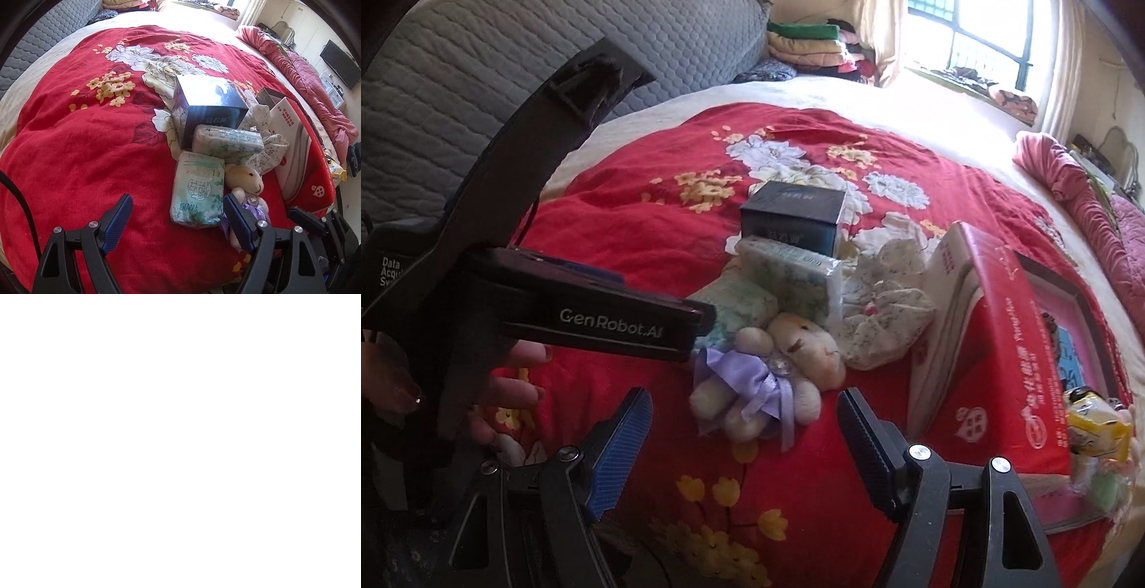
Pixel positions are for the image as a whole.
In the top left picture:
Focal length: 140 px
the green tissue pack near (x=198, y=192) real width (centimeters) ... 5.2
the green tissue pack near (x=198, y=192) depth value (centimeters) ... 13.1
